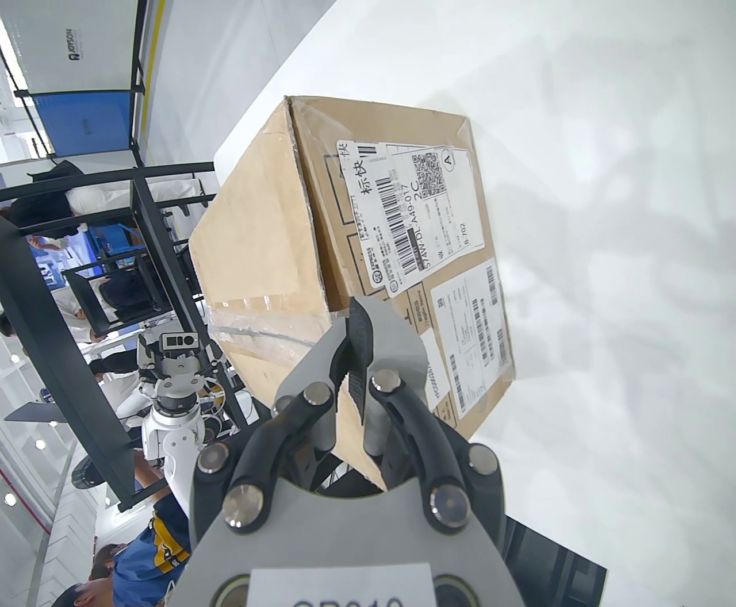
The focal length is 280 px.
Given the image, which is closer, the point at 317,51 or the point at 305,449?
the point at 305,449

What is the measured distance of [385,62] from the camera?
0.24m

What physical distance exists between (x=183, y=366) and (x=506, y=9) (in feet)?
1.83

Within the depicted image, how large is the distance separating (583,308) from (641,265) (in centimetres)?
4.7

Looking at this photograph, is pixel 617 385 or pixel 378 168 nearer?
pixel 378 168

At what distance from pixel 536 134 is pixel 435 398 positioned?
196 millimetres

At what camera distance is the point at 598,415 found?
214mm

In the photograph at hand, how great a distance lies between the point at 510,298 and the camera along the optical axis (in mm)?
235

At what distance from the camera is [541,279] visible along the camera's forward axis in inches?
8.41

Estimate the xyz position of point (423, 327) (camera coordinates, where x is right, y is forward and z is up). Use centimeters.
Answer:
(3.9, 17.4, -1.8)

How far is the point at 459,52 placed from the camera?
198 millimetres

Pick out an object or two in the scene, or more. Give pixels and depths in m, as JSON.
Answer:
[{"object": "box", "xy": [368, 230], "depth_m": 0.146}]

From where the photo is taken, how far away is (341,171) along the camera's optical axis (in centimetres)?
13.5

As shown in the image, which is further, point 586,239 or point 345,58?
point 345,58

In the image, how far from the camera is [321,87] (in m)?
0.31

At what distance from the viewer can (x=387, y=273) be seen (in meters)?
0.15

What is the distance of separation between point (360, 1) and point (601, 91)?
233 mm

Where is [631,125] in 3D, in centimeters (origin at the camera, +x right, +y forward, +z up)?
(16.0, 14.6, 10.4)
